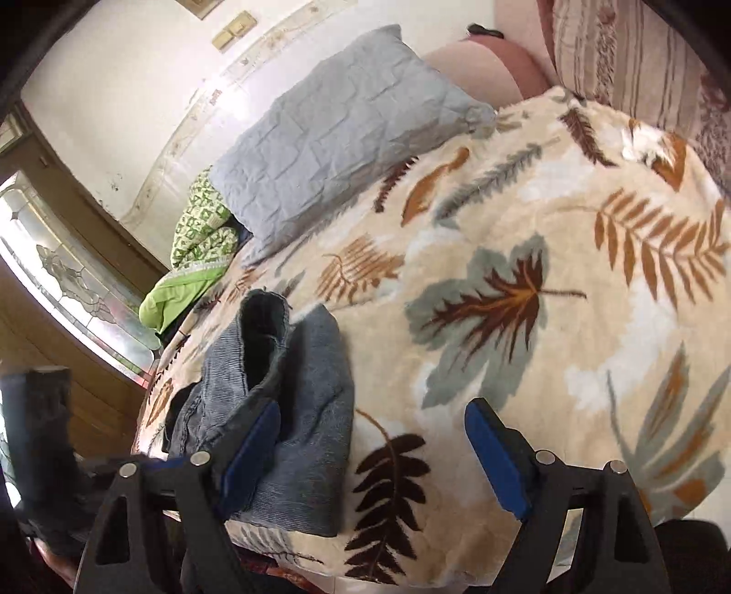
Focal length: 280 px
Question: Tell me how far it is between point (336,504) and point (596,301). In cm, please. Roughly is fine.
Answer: 23 centimetres.

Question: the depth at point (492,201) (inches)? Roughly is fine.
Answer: 11 inches.

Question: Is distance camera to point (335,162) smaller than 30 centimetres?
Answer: No.

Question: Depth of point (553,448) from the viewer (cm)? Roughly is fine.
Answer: 12 centimetres.

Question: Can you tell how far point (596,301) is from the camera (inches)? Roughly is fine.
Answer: 6 inches.

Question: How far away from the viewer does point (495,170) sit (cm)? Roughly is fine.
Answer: 31 centimetres.

